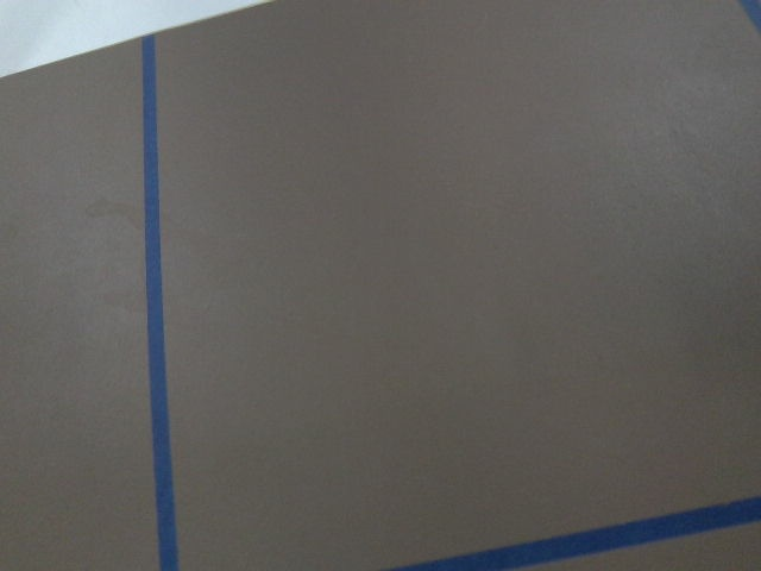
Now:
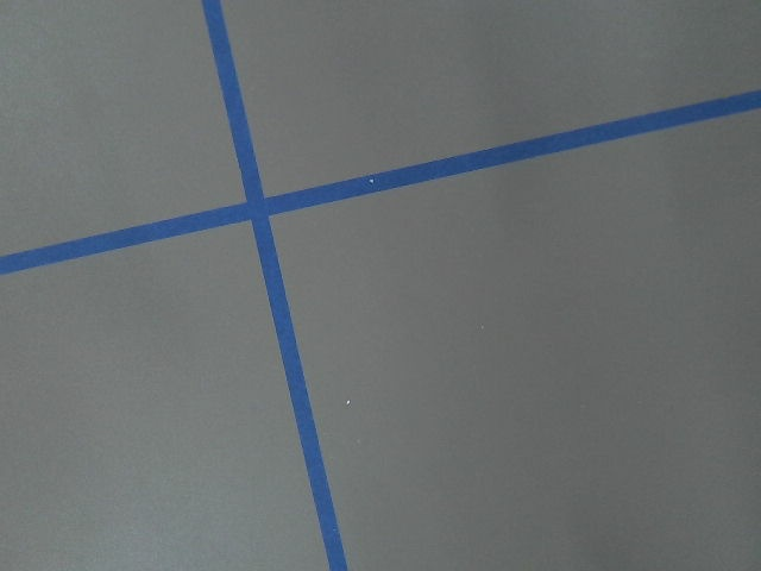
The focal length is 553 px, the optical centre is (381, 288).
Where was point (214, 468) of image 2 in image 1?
out of view
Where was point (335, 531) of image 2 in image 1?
out of view
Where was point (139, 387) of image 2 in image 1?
out of view
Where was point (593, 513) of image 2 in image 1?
out of view
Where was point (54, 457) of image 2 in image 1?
out of view
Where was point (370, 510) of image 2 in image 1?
out of view
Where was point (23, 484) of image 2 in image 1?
out of view
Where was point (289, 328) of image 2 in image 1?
out of view
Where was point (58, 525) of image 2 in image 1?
out of view
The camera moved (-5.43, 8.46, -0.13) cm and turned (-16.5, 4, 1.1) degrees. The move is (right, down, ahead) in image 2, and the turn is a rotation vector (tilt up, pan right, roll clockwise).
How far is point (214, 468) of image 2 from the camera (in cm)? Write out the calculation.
In image 1: out of view, so can't triangulate
Estimated depth ≈ 31.7 cm
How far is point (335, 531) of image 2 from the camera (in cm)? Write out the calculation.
In image 1: out of view, so can't triangulate
Estimated depth ≈ 32.0 cm
